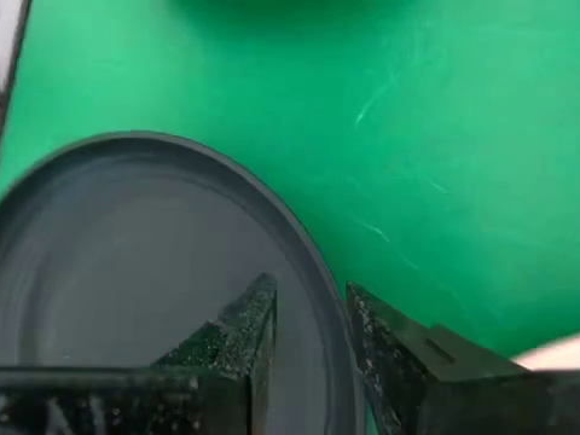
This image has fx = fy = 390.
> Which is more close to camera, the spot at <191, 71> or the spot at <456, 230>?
spot at <456, 230>
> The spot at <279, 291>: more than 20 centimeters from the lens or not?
no
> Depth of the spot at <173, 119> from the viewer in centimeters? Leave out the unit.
18.4
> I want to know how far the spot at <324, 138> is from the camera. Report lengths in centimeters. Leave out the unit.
15.9
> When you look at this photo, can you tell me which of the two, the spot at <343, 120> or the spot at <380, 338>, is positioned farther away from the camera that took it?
spot at <343, 120>
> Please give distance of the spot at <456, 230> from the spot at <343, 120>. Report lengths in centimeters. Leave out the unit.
5.9
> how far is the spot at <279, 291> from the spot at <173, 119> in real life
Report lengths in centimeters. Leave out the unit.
9.7
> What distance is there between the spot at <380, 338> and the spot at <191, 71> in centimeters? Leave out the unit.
15.4
